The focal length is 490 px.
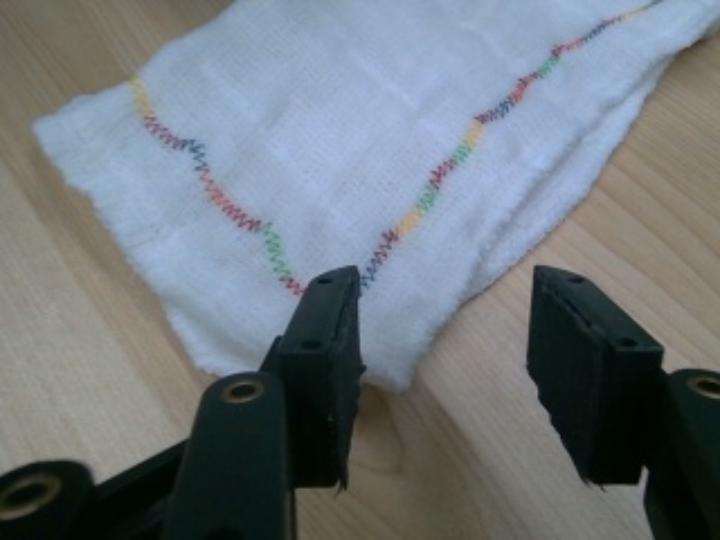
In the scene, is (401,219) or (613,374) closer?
(613,374)

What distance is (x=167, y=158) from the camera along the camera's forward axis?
165mm

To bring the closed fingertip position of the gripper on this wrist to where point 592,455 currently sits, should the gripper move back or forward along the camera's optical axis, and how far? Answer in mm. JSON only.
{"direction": "back", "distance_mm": 39}

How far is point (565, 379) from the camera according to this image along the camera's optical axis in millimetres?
81

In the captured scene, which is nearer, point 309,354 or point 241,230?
point 309,354

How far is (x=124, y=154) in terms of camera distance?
0.543ft

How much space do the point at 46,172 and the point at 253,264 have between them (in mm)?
74

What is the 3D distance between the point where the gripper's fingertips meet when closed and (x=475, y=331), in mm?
34

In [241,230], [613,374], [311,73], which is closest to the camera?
[613,374]

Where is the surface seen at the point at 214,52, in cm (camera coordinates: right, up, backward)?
(-5.3, 8.0, -18.5)

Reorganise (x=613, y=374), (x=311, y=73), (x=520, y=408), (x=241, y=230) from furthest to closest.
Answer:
(x=311, y=73) → (x=241, y=230) → (x=520, y=408) → (x=613, y=374)

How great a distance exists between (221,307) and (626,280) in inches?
4.94

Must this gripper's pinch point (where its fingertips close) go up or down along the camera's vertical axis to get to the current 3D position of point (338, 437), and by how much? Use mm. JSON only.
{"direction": "down", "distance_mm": 17}

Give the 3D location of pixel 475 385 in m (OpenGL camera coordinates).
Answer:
(0.032, -0.032, -0.133)

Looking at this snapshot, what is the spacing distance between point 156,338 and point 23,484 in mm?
81

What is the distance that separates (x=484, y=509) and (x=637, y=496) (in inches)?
1.60

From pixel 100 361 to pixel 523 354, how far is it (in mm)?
115

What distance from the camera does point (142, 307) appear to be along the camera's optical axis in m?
0.14

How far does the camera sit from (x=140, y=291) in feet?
0.47

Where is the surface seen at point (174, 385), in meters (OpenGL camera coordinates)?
(-0.048, -0.030, -0.131)

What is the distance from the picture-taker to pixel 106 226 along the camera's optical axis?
0.15 m

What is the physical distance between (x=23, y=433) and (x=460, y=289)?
0.12 m

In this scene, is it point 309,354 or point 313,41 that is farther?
point 313,41

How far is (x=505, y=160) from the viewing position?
0.17 m

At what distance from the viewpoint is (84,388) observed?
0.13 meters

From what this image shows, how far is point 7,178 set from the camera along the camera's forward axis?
0.524 ft

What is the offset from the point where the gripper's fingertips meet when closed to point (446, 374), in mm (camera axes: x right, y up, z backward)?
(5, -21, -23)
